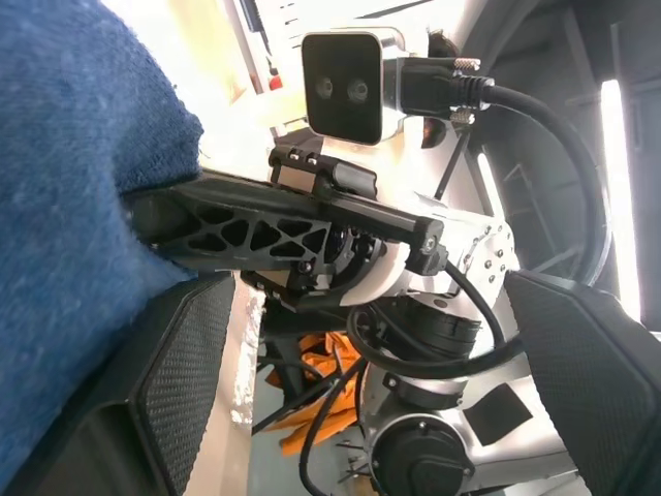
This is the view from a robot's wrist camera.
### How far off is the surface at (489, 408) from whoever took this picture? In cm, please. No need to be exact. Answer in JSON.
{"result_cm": 27}

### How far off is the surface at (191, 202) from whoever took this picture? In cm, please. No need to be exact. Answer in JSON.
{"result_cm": 9}

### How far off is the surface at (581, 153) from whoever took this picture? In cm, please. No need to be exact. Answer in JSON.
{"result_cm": 11}

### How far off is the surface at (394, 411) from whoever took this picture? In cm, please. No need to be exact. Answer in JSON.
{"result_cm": 27}

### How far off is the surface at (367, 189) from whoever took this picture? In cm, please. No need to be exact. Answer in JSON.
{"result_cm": 15}

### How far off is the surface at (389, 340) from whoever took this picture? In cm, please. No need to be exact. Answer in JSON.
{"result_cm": 25}

